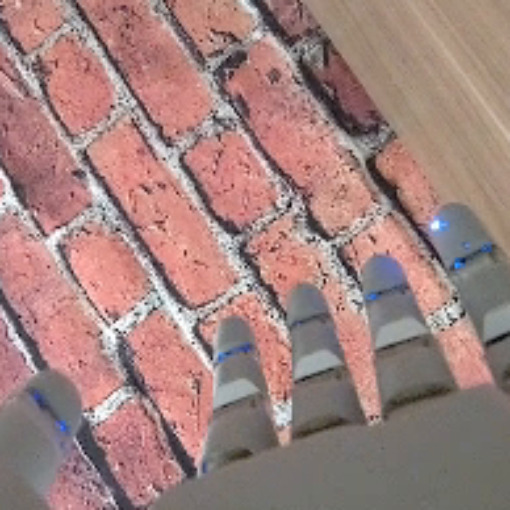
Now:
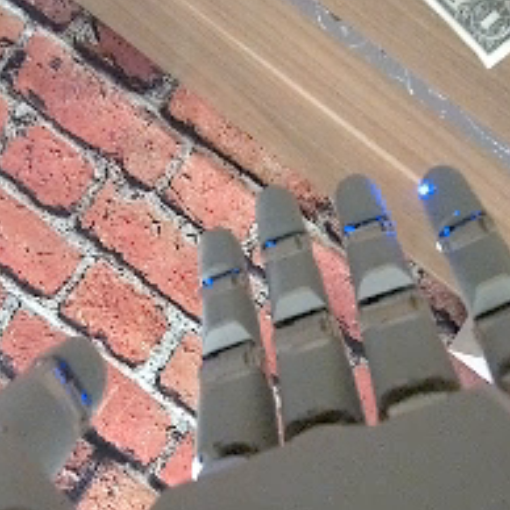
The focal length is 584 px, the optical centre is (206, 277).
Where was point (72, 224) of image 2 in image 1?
[237, 245]
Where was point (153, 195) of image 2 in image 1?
[330, 246]
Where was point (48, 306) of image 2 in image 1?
[187, 317]
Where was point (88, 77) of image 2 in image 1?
[302, 100]
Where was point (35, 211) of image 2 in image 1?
[205, 218]
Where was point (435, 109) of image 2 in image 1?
out of view
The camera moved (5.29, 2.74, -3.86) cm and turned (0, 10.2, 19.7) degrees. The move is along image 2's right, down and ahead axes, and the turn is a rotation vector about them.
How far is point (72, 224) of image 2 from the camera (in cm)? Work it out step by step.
Match in image 1: (237, 245)
Lens distortion: small
Corrected for the turn = (237, 245) rotated by (0, -10.2, -19.7) degrees = (122, 254)
Disparity in x = 122 - 72 = 50 px
Pixels from centre = 122 - 206 = -84 px
Depth = (focal length × move right - pixels from centre × move ahead) / disparity = (584 × 5.29 - (-84) × (-3.86)) / 50 = (3089.36 - 324.24) / 50 = 2765.12 / 50 = 55.3 cm
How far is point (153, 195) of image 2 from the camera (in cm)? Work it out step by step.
Match in image 1: (330, 246)
Lens distortion: small, but non-square pixels can throw off triangulation
Depth by eye ≈ 54.9 cm
